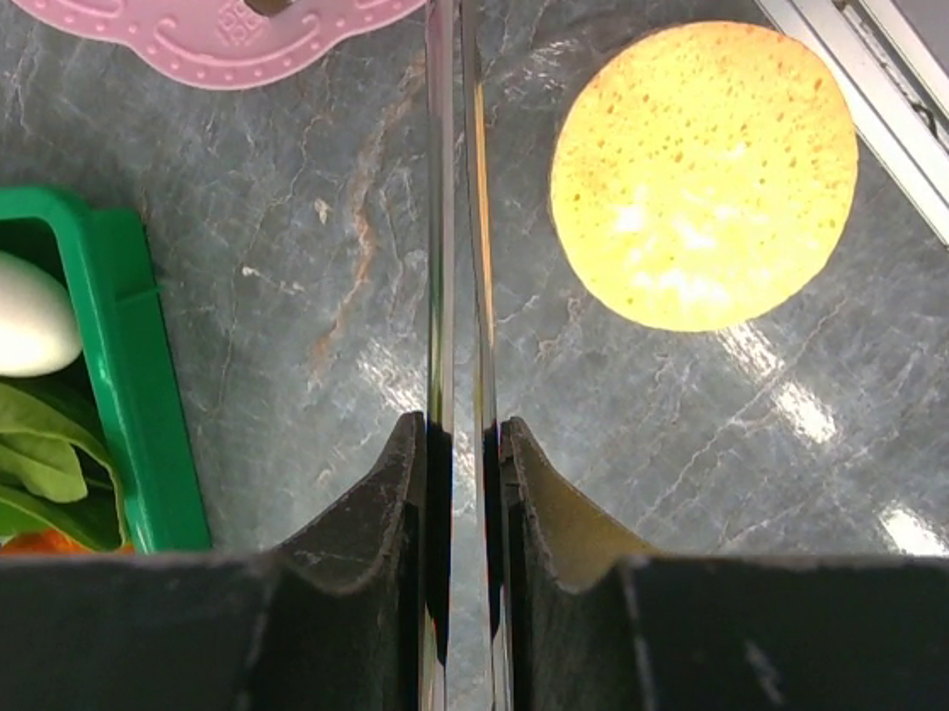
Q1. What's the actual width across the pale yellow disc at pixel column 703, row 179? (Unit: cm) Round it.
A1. 10 cm.

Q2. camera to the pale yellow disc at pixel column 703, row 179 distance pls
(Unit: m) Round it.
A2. 0.23 m.

